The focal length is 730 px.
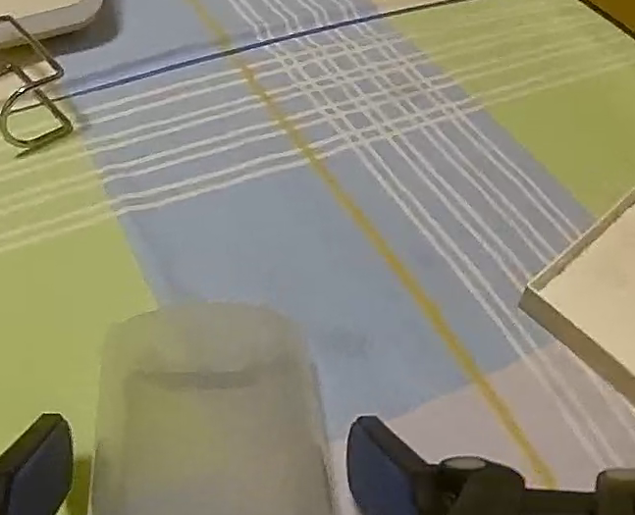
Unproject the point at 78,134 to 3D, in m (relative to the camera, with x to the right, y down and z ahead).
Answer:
(-0.087, -0.045, 0.255)

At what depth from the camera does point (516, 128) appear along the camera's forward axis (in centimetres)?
27.2

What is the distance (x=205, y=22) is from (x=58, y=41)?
0.065m

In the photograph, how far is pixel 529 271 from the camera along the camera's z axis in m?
0.225

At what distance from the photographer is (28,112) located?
10.32 inches

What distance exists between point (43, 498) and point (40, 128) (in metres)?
0.176

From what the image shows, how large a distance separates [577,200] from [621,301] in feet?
0.147

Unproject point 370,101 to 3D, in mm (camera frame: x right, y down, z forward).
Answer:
(21, -59, 276)

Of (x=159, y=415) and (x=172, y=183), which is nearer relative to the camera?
(x=159, y=415)

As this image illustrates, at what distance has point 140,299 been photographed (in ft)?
0.680

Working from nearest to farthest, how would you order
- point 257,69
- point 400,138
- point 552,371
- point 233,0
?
point 552,371, point 400,138, point 257,69, point 233,0

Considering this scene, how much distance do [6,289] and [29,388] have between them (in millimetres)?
37

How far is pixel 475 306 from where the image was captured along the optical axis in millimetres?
214

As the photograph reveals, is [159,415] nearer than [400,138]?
Yes

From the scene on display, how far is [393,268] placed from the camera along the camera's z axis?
0.221 metres

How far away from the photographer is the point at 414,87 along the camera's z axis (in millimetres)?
285

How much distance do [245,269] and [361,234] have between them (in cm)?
3.9

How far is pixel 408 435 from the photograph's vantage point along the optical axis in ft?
0.605

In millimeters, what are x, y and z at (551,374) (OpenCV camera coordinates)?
(67, 33, 200)

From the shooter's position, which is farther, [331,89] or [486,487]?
[331,89]

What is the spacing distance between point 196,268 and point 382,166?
0.077m

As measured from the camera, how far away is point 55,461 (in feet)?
0.414

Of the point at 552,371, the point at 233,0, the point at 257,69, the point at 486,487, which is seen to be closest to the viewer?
the point at 486,487
